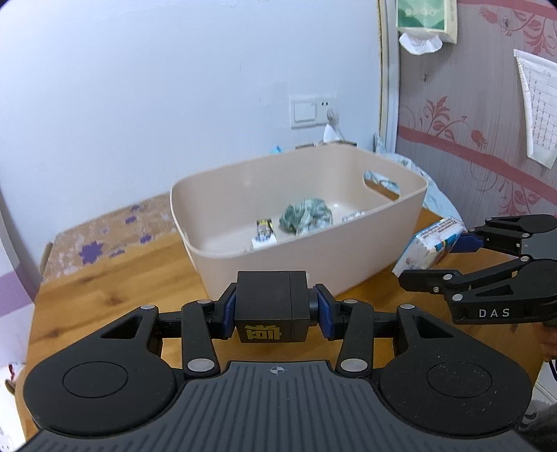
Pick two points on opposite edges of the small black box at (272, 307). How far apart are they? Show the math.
True size: about 3.8 cm
Edge pixels: (272, 271), (272, 342)
Size in the image = 342 - 271 = 71 px
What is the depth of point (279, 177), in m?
0.405
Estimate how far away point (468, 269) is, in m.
0.313
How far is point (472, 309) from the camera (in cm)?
12.0
